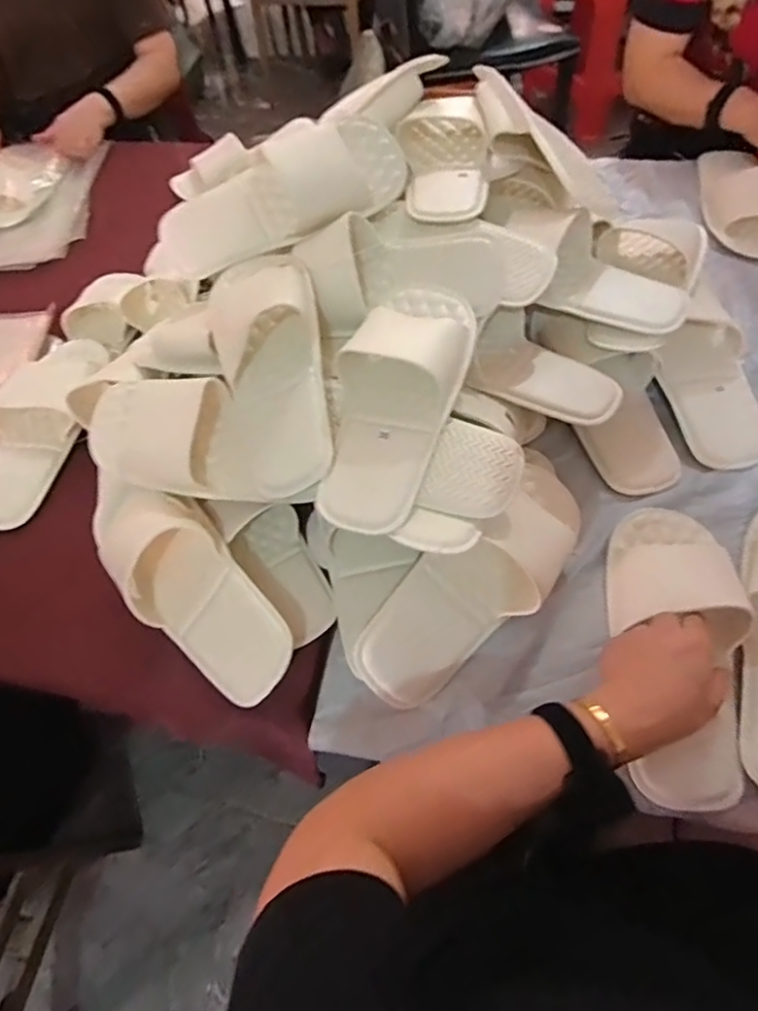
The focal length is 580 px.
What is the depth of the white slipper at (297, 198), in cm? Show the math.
Opposite edges: (158, 240), (399, 146)
Actual span across the line of sight ≈ 28.0 cm
Span in the image = √((399 - 158)² + (240 - 146)²) = 259 px
Depth = focal length × actual span / span in the image = 580 × 28.0 / 259 = 62.7 cm
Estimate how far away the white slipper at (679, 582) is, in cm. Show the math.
Opposite edges: (679, 513), (679, 813)
Actual span across the line of sight ≈ 26.3 cm
Span in the image = 813 - 513 = 300 px
Depth = focal length × actual span / span in the image = 580 × 26.3 / 300 = 50.8 cm
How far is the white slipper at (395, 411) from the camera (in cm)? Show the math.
Opposite edges: (433, 291), (337, 527)
Actual span across the line of sight ≈ 24.1 cm
Span in the image = √((433 - 337)² + (527 - 291)²) = 255 px
Depth = focal length × actual span / span in the image = 580 × 24.1 / 255 = 54.8 cm
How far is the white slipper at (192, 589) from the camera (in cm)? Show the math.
Opposite edges: (98, 469), (266, 697)
Actual span across the line of sight ≈ 28.0 cm
Span in the image = √((266 - 98)² + (697 - 469)²) = 283 px
Depth = focal length × actual span / span in the image = 580 × 28.0 / 283 = 57.4 cm
